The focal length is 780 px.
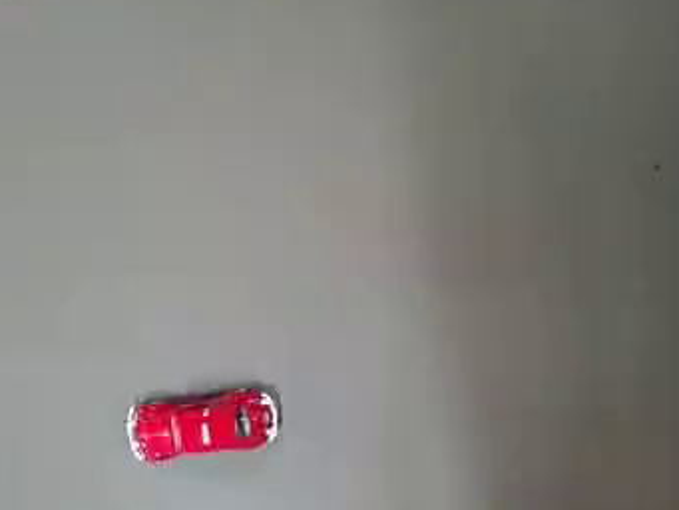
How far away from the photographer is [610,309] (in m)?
0.607

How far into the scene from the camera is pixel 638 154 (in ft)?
2.005

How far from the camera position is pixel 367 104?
61.6 centimetres

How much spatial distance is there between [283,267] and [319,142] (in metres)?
0.101

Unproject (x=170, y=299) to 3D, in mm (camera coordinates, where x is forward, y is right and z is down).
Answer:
(614, -134, 36)

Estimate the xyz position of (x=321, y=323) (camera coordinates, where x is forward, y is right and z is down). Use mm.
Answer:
(611, -14, 55)

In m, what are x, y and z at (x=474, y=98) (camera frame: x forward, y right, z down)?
(0.615, 0.105, -0.119)

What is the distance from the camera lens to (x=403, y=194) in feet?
2.013

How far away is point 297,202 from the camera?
2.017ft

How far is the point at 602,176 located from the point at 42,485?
1.673 ft

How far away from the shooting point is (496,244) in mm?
611

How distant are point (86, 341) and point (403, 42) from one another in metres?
0.341

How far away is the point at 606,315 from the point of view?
60.7 centimetres

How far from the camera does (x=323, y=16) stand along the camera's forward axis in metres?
0.619

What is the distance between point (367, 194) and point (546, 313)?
17.0 centimetres

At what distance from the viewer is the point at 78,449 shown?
24.08 inches

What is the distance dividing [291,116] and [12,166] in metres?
0.222

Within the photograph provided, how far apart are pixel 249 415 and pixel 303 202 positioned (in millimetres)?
171
